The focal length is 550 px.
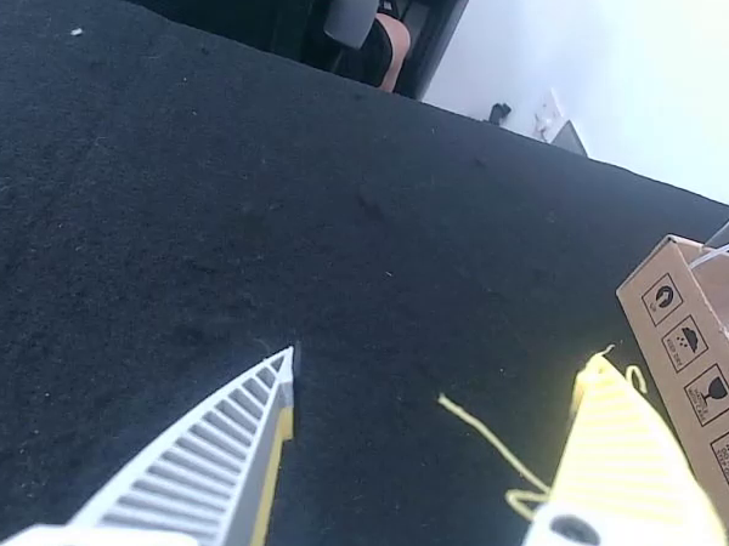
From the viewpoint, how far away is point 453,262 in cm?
32.8

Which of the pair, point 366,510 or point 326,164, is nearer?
point 366,510

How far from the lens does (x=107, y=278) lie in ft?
0.800

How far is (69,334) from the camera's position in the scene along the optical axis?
0.221 m

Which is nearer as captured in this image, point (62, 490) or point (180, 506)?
point (180, 506)

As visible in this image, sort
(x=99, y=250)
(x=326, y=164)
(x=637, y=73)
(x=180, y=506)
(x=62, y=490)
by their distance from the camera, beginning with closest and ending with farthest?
(x=180, y=506)
(x=62, y=490)
(x=99, y=250)
(x=326, y=164)
(x=637, y=73)

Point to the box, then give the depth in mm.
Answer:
[699, 370], 288 mm

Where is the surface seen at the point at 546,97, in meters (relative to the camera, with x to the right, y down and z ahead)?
(0.477, -0.462, 1.459)

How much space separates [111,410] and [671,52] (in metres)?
1.183

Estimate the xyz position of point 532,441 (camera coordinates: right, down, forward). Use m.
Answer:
(0.078, 0.078, 0.261)

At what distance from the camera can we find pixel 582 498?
0.301ft

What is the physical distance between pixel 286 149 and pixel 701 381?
0.870ft

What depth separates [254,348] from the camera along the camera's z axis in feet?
0.798

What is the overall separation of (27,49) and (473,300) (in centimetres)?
31.2

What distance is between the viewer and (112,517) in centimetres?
7.7

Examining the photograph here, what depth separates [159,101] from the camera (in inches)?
13.42

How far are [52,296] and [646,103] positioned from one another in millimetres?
1158

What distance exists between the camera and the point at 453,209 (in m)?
0.364
